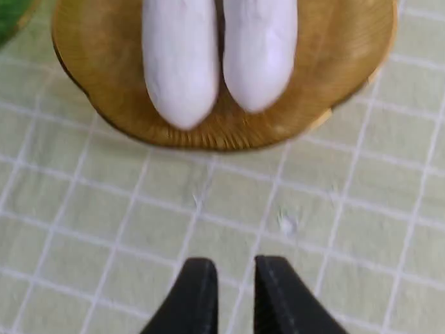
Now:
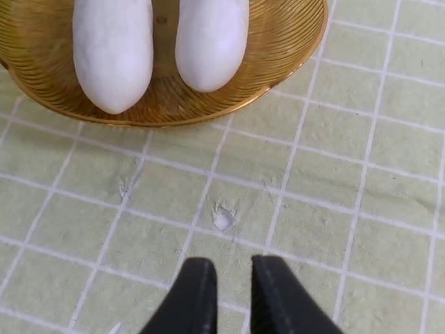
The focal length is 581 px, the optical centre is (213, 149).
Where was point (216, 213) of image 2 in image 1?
[281, 219]
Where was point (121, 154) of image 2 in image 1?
[193, 162]
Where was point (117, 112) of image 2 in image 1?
[187, 129]
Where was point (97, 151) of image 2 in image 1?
[171, 158]
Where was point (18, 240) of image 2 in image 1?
[109, 242]
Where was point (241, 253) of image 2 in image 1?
[304, 256]
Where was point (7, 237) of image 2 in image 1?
[100, 242]
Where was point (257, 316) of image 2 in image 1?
on the gripper
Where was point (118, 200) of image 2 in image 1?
[193, 206]
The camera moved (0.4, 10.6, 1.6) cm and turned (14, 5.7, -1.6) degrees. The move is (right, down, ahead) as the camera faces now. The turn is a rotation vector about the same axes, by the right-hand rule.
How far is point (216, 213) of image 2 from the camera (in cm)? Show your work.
Match in image 1: (281, 219)
Lens distortion: small
With the camera's turn undone = (281, 219) rotated by (-14, -5.7, 1.6) degrees = (221, 371)
Parallax in y = 371 - 213 = 158 px
Pixels from centre = 371 - 149 = 222 px
Depth = (focal length * move down - pixels from centre * move ahead) / parallax = (581 * 10.6 - 222 * 1.6) / 158 = (6158.6 - 355.2) / 158 = 5803.4 / 158 = 36.7 cm
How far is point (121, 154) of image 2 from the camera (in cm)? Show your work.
Match in image 1: (193, 162)
Lens distortion: small
With the camera's turn undone = (193, 162) rotated by (-14, -5.7, 1.6) degrees = (130, 307)
Parallax in y = 307 - 154 = 153 px
Pixels from centre = 307 - 149 = 158 px
Depth = (focal length * move down - pixels from centre * move ahead) / parallax = (581 * 10.6 - 158 * 1.6) / 153 = (6158.6 - 252.8) / 153 = 5905.8 / 153 = 38.6 cm
